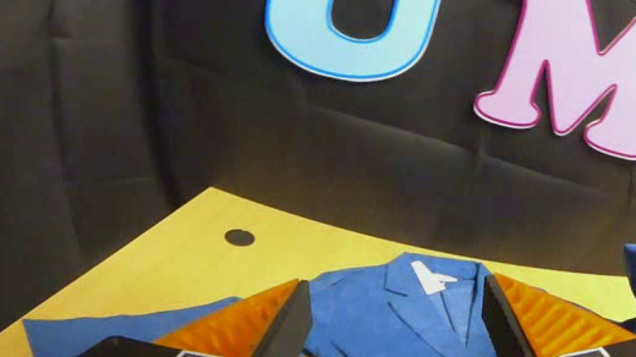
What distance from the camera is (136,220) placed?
36.76 inches

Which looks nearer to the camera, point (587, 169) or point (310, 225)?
point (587, 169)

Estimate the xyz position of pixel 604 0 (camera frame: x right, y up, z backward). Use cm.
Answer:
(46.8, 32.3, -45.2)

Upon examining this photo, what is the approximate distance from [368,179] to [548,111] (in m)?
0.348

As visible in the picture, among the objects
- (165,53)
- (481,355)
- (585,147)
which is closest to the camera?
(481,355)

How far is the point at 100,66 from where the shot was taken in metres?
0.719

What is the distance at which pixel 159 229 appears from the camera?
66.3 centimetres

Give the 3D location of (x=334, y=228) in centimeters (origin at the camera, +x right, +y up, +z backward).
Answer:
(3.1, -11.4, -78.2)

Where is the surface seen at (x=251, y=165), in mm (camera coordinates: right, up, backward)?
(-132, 26, -766)

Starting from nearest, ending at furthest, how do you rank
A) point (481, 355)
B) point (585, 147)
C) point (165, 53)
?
point (481, 355)
point (585, 147)
point (165, 53)

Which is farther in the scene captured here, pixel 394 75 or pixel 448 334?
pixel 394 75

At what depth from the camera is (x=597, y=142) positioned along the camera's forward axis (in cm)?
55.4

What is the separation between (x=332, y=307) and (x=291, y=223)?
263 mm

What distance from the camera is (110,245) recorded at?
3.022ft

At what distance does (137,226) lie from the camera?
0.941 m

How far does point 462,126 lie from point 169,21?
1.941ft

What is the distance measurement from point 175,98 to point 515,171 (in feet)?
2.192

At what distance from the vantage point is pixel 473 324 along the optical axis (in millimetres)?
528

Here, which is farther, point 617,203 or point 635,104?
point 617,203

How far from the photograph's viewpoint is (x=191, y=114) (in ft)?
2.451

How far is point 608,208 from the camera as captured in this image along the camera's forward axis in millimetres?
608

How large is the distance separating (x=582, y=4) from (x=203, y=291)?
789 mm

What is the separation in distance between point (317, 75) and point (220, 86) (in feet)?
0.629
